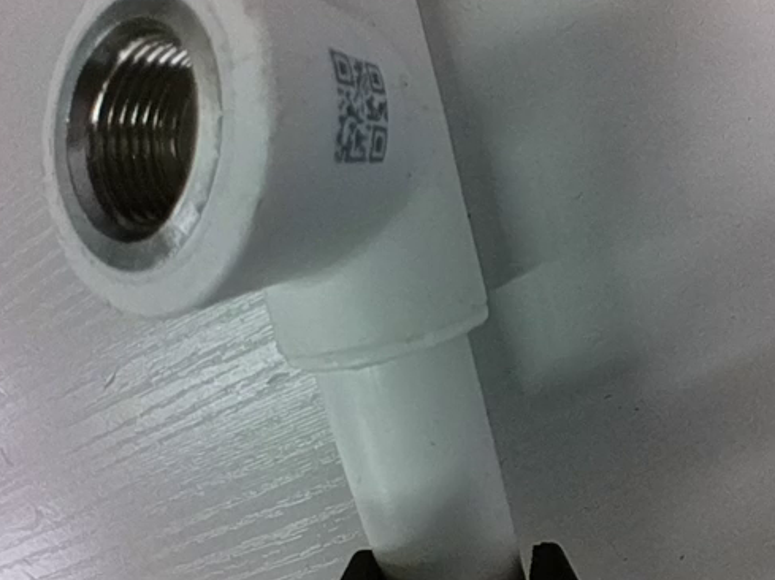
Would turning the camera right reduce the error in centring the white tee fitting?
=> no
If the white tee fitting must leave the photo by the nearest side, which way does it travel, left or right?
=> left
